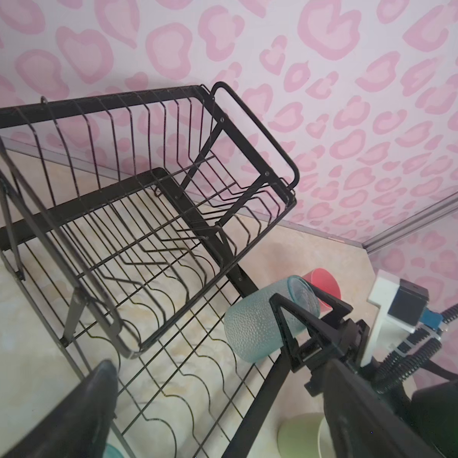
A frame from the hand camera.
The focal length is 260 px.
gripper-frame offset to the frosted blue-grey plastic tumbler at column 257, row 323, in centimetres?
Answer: right 5.5, then down 16.7, then forward 18.7
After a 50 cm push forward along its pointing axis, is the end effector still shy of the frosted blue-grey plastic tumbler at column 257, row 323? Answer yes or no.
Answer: no
